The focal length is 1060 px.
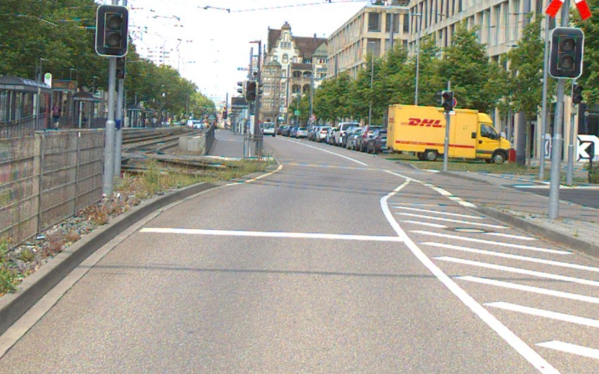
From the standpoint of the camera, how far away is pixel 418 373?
6.56 m

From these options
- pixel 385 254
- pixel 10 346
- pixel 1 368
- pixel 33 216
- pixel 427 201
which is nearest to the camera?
pixel 1 368

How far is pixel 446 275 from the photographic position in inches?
423

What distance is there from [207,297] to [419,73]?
65.5 metres

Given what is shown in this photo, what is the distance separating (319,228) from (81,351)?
842cm

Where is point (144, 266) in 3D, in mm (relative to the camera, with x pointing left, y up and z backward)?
(1579, -762, -10824)

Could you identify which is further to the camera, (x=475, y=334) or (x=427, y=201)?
(x=427, y=201)

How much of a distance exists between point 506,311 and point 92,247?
4.83 meters

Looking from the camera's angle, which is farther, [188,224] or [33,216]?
[188,224]

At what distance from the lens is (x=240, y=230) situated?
47.3ft

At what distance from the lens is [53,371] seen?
6414 millimetres

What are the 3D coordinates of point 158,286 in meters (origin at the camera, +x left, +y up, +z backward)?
(1.26, -0.84, -9.50)

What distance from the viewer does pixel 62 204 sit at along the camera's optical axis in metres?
12.5

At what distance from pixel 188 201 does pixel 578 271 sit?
29.3ft

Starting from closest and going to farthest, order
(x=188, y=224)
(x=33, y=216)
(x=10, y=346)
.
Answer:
(x=10, y=346) < (x=33, y=216) < (x=188, y=224)

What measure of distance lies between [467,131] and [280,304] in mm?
48800

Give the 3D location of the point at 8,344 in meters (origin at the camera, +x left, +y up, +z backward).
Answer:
(1.93, -1.00, -7.12)

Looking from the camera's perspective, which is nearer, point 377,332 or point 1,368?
point 1,368

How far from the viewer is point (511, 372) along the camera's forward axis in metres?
6.59

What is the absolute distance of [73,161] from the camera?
13.4 m

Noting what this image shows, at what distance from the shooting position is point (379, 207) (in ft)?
63.0

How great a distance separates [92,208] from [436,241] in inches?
187

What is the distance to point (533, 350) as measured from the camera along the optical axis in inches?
289
